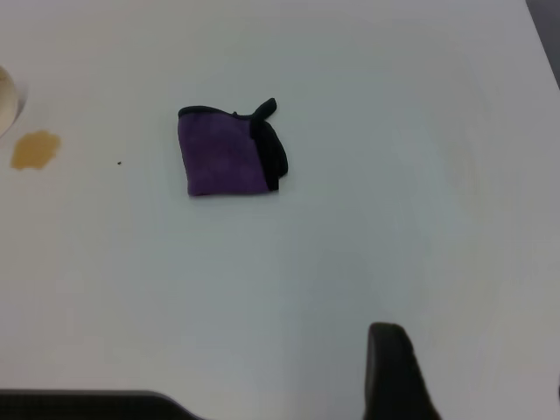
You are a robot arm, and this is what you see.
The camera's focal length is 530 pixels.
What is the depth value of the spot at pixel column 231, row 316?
49.1 centimeters
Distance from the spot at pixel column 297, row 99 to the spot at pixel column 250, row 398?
34.5 centimeters
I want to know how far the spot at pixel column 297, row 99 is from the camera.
62.9 centimeters
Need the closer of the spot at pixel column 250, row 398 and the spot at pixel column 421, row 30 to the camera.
the spot at pixel column 250, row 398
